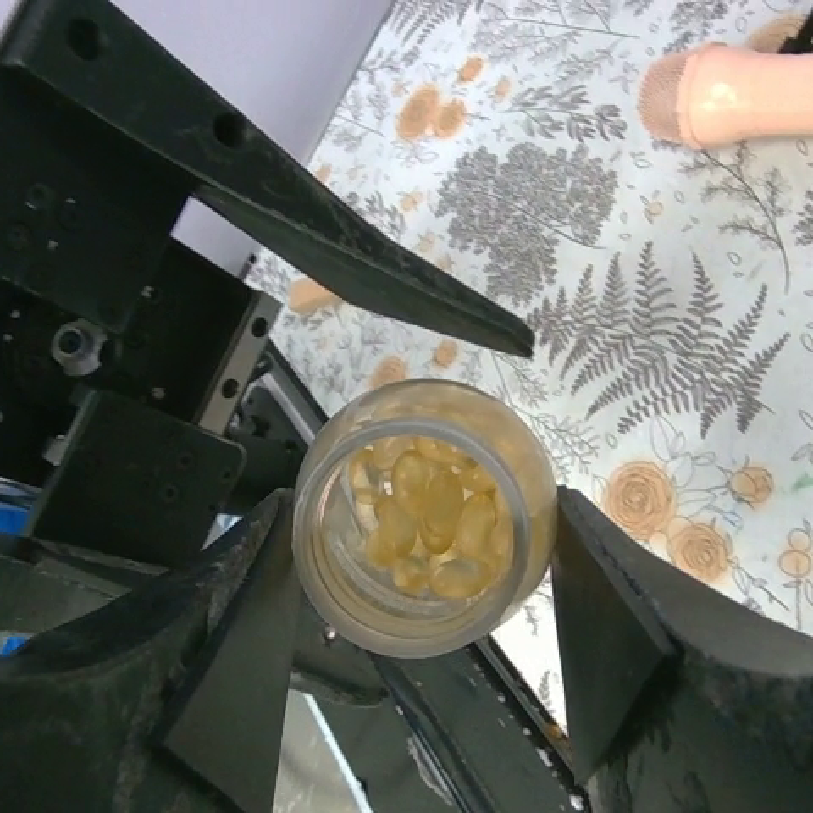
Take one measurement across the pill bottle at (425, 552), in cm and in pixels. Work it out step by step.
True size ~ 5.1 cm
Edges: (425, 381), (425, 656)
Size in the image = 656 - 381 = 275 px
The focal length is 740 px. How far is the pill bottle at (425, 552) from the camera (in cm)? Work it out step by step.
Depth = focal length * true size / size in the image = 740 * 5.1 / 275 = 13.7 cm
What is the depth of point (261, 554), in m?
0.111
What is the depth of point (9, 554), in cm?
15.1
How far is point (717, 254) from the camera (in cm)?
36.7
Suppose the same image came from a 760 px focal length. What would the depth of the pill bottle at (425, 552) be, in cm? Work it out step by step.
Depth = focal length * true size / size in the image = 760 * 5.1 / 275 = 14.1 cm
